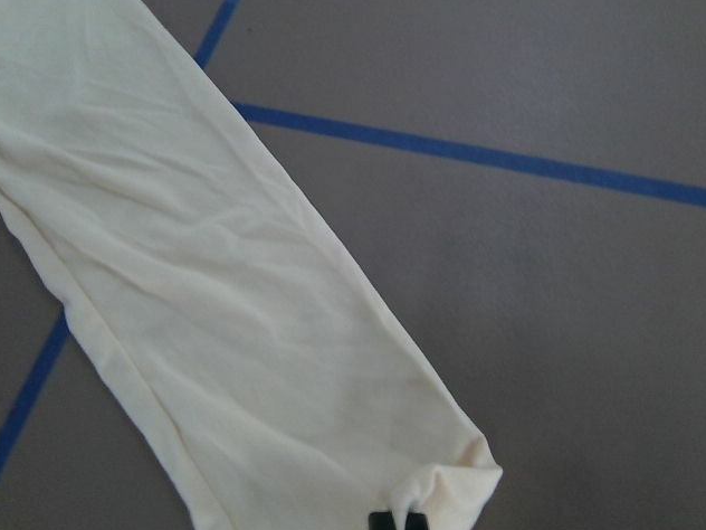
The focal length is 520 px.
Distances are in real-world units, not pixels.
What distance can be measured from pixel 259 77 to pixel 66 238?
0.442ft

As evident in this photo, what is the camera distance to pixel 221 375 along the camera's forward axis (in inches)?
8.92

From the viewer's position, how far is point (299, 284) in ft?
0.79

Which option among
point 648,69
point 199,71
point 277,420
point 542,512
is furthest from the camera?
point 199,71

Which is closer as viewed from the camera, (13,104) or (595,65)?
(595,65)

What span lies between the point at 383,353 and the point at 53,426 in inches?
5.83

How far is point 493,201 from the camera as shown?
24.7cm

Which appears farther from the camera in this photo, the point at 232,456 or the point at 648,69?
the point at 648,69

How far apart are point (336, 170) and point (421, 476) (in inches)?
5.91

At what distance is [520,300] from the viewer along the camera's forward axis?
0.23 m

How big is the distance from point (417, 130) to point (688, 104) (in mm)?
136

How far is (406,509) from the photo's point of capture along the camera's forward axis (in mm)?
169

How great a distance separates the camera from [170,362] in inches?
9.09

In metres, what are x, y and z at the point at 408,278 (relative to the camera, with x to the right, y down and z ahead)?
(0.025, 0.006, 0.237)

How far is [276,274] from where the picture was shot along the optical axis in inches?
9.55

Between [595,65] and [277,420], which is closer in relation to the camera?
[277,420]

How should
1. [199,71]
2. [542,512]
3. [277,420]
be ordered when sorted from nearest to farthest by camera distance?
1. [542,512]
2. [277,420]
3. [199,71]

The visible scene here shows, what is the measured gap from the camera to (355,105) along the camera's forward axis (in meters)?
0.28

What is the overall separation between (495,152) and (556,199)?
0.125 ft

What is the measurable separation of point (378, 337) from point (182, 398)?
89 millimetres

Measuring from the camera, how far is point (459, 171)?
0.26 metres

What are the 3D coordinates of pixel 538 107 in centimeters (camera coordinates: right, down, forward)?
(9.6, -8.1, 26.6)

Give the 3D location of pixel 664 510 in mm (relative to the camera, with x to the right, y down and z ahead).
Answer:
(116, 91, 191)
